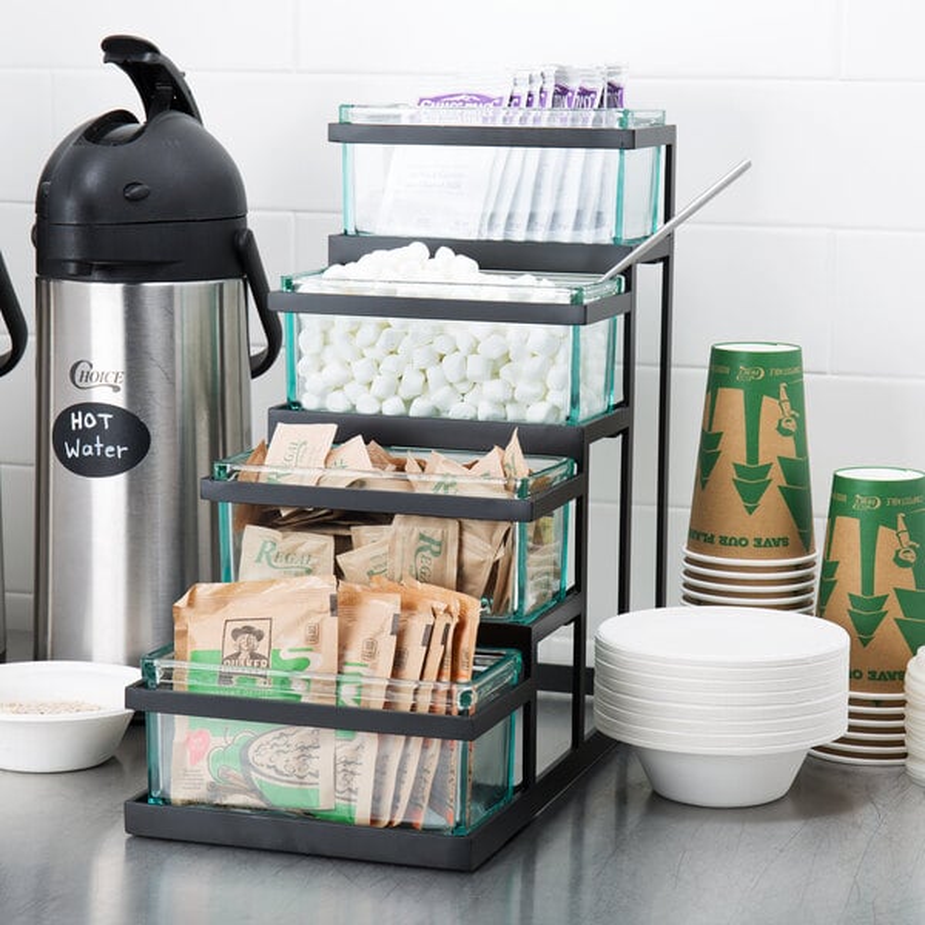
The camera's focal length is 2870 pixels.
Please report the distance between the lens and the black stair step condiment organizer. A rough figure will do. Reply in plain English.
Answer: Depth: 1.7 meters.
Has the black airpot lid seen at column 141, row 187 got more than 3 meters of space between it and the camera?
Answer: no
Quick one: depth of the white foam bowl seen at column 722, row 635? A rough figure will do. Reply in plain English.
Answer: It's about 1.8 meters away.
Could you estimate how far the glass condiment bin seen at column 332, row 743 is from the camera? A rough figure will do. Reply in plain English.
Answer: 1.7 meters from the camera.
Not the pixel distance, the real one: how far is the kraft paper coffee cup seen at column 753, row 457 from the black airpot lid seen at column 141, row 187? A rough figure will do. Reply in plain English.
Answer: Looks like 0.4 meters.
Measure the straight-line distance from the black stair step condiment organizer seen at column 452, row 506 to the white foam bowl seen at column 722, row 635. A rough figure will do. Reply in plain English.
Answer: Roughly 0.2 meters in a straight line.
